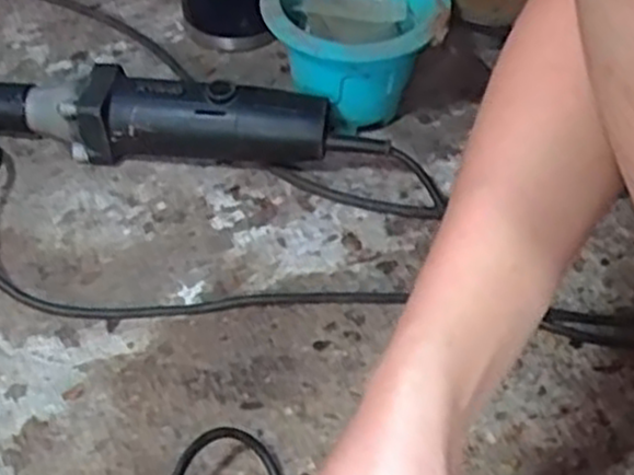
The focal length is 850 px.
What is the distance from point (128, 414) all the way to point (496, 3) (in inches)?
17.64

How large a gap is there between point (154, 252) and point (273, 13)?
21.1cm

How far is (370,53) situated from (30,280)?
1.008ft

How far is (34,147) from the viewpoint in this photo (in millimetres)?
711

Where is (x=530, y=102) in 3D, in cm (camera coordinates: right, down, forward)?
(8.6, -5.5, 35.2)

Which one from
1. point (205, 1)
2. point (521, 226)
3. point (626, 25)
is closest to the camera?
point (626, 25)

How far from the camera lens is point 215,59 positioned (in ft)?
2.64

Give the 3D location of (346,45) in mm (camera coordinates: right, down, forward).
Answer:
(22, -147, 654)

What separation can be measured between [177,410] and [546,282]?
11.19 inches

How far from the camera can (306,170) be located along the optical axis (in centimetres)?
69.7

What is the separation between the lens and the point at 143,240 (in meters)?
0.65

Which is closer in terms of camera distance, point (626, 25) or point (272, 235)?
point (626, 25)

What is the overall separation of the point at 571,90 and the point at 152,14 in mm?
595

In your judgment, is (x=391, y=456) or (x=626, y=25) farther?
(x=391, y=456)

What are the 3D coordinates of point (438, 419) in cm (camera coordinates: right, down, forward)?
(4.2, 6.3, 30.1)

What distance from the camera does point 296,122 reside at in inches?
26.00

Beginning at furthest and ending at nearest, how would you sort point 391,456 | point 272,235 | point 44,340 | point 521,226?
point 272,235, point 44,340, point 521,226, point 391,456

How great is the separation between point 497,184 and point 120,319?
335mm

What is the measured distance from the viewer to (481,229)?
1.098 ft

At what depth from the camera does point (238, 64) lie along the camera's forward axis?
31.76 inches

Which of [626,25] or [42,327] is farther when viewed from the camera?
[42,327]

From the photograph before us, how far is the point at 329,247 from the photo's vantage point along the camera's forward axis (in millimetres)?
649

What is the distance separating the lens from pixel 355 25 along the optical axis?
0.69 metres
